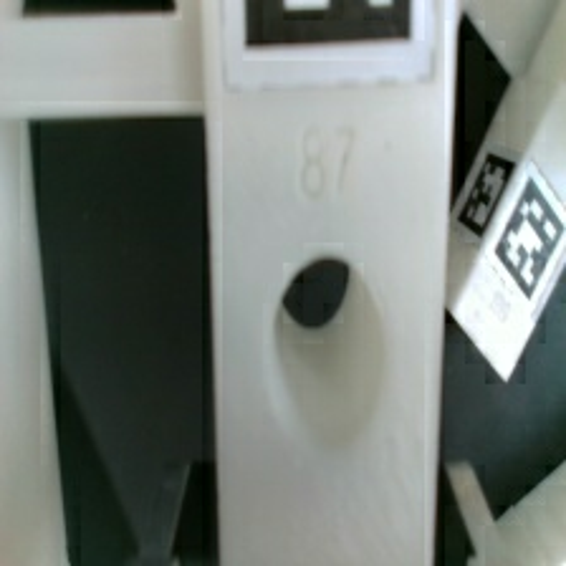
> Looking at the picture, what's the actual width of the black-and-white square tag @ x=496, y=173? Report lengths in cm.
Approximately 1.2 centimeters
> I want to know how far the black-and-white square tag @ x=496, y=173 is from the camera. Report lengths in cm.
Approximately 16.1 centimeters
